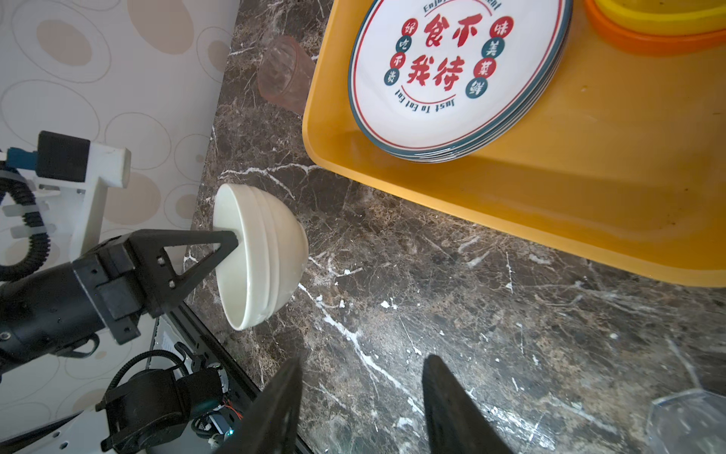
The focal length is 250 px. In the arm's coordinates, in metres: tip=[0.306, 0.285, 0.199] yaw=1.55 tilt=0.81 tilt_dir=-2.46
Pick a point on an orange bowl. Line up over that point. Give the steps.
Orange bowl: at (636, 43)
Going straight down, the gripper lands at: (467, 300)
Error right in the picture ≈ 0.117 m
Error up in the picture ≈ 0.159 m
Picture right, in the arm's axes = (cos(yaw), sin(yaw)) = (cos(1.55), sin(1.55)) = (0.021, 1.000)
Picture up, in the arm's axes = (-sin(yaw), cos(yaw)) = (-1.000, 0.021)
Move = error right · picture right + error up · picture up = 0.117 · (0.021, 1.000) + 0.159 · (-1.000, 0.021) = (-0.157, 0.120) m
Goal = tip + move = (0.306, 0.285) + (-0.157, 0.120) = (0.149, 0.405) m
Length of the move = √((-0.157)² + 0.120²) = 0.198 m
Lined up before the move (within 0.02 m)? 0.198 ≥ 0.02, so no
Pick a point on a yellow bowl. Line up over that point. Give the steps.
Yellow bowl: at (664, 17)
Going straight down, the gripper lands at: (467, 300)
Error right in the picture ≈ 0.123 m
Error up in the picture ≈ 0.158 m
Picture right, in the arm's axes = (cos(yaw), sin(yaw)) = (cos(1.55), sin(1.55)) = (0.021, 1.000)
Picture up, in the arm's axes = (-sin(yaw), cos(yaw)) = (-1.000, 0.021)
Move = error right · picture right + error up · picture up = 0.123 · (0.021, 1.000) + 0.158 · (-1.000, 0.021) = (-0.155, 0.126) m
Goal = tip + move = (0.306, 0.285) + (-0.155, 0.126) = (0.151, 0.411) m
Length of the move = √((-0.155)² + 0.126²) = 0.200 m
Lined up before the move (within 0.02 m)? 0.200 ≥ 0.02, so no
